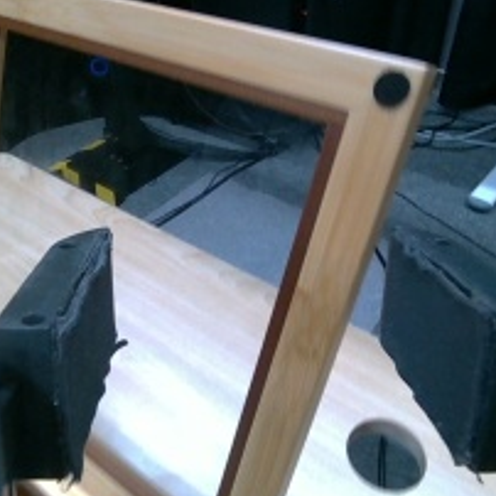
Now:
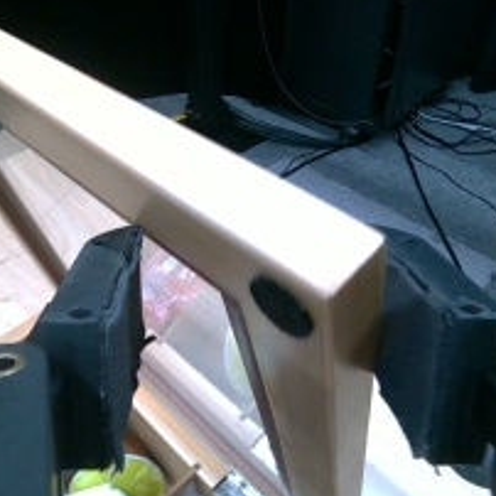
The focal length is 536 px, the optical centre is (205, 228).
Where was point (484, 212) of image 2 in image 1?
[402, 207]
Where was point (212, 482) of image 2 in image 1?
out of view
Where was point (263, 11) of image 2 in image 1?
hidden
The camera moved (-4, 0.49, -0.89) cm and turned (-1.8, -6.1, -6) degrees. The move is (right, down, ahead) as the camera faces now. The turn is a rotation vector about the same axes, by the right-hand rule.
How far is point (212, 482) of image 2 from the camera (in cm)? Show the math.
Same point in image 1: out of view, so can't triangulate
Estimated depth ~ 26.5 cm
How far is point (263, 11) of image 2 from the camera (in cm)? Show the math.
Same point in image 1: hidden, so can't triangulate
Estimated depth ~ 153.6 cm
